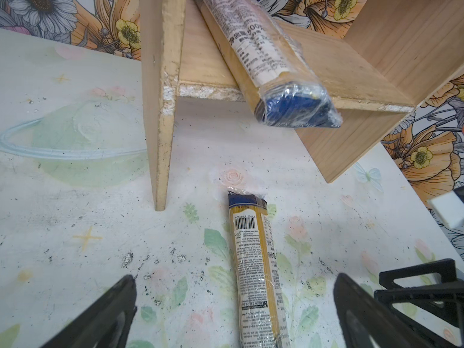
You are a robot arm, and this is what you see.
To line the gripper up with the shelf board at 360,88 in its own frame, it must move 0.06 m up.
Depth-wise, along the approach, the shelf board at 360,88 lies in front of the fingers by 0.24 m.
For the fingers to line up with the shelf board at 360,88, the hand should shift 0.18 m right.
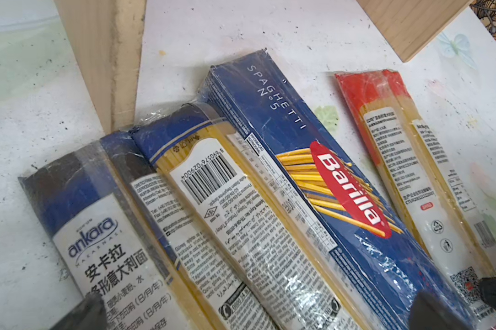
Depth-wise, along the approach, the outer slim pack at 367,247 lies in front of the fingers by 0.10 m.
For the fingers to line up with the outer slim pack at 367,247, the hand should shift 0.08 m right.
